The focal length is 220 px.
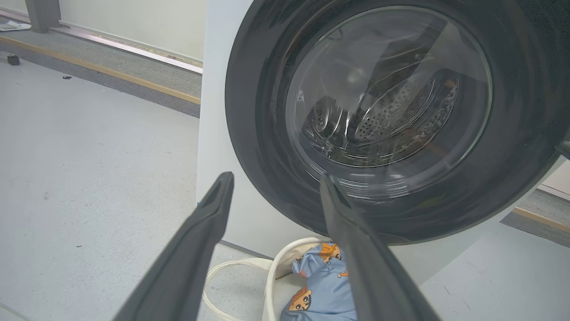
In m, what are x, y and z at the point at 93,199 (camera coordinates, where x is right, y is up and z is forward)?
(-0.609, -0.138, 0.678)

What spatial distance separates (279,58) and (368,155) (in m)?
0.238

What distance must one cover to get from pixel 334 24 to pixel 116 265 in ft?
2.347

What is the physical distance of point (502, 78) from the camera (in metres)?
0.273

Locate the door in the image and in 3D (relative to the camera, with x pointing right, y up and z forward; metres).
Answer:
[262, 134], at (-0.036, 0.036, 0.370)

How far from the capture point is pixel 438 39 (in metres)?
0.280

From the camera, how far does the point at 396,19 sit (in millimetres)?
278

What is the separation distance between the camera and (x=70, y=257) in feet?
1.738

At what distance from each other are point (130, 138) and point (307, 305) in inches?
38.68

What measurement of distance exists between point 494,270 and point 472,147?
30.59 inches

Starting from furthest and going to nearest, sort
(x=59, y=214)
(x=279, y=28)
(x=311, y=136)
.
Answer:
1. (x=59, y=214)
2. (x=311, y=136)
3. (x=279, y=28)

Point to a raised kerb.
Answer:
(134,80)

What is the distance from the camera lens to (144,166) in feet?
2.747

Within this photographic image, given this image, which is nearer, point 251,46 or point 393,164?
point 251,46

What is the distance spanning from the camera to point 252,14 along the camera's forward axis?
0.901 feet

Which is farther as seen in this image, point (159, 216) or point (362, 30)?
point (159, 216)

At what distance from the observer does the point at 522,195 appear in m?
0.310

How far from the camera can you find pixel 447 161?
1.197 feet

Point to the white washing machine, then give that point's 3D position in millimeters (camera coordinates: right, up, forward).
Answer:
(252, 217), at (-77, -151, 534)

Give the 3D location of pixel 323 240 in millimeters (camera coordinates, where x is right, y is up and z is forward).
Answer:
(83, -181, 469)
